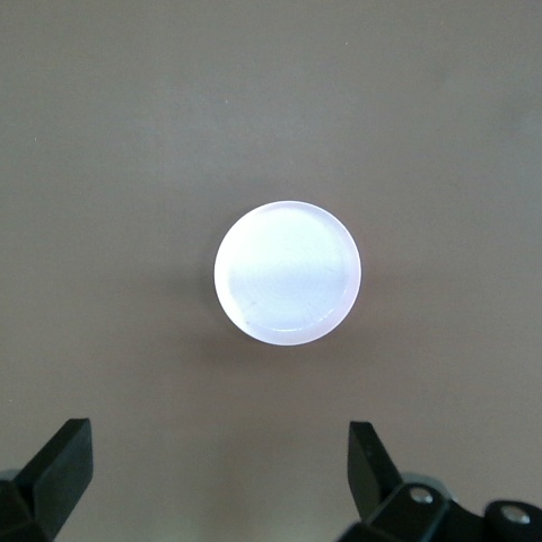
| the white plate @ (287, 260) in-plane gripper correction | right by 58 millimeters, then up by 29 millimeters |
| fingertips to the white plate along approach axis | 405 millimeters |
